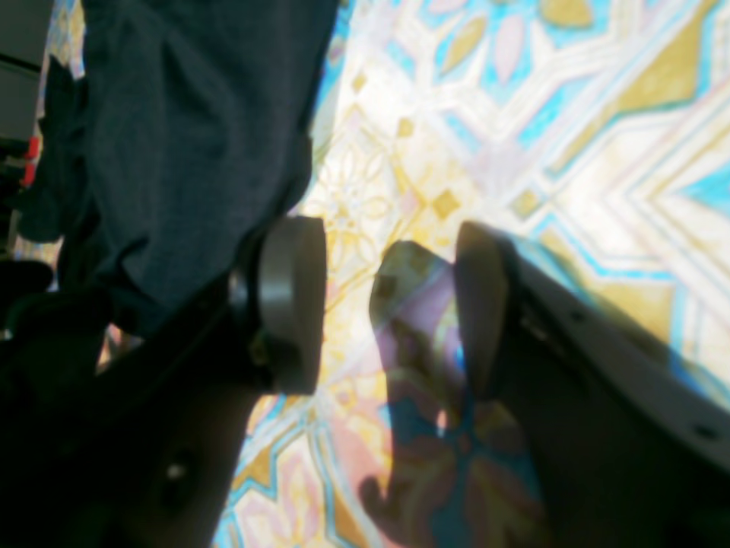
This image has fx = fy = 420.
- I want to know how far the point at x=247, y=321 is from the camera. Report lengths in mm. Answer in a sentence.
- The distance between the lens and the point at x=247, y=321 is 84 mm.
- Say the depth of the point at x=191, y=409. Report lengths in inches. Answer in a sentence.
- The distance between the lens and the point at x=191, y=409 is 2.8 in.
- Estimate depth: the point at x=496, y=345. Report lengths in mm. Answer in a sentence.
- From the lens, the point at x=496, y=345 is about 86 mm away.
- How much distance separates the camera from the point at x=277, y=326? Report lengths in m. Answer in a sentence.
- Measured from the camera, the point at x=277, y=326 is 0.085 m away.
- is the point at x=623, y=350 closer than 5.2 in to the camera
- Yes
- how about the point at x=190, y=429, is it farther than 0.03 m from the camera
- Yes
